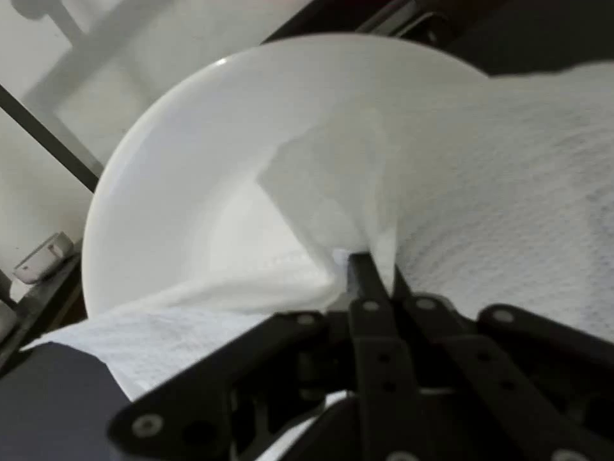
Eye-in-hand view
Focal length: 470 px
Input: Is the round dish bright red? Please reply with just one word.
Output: No
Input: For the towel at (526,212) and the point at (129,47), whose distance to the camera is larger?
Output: the point at (129,47)
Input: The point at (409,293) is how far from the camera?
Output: about 13.9 centimeters
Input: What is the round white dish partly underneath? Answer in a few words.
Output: The thin white sheet
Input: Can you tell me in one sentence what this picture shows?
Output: A black robotic gripper is pinching a thin, textured white sheet that looks like a paper towel or cloth, over a round white dish.
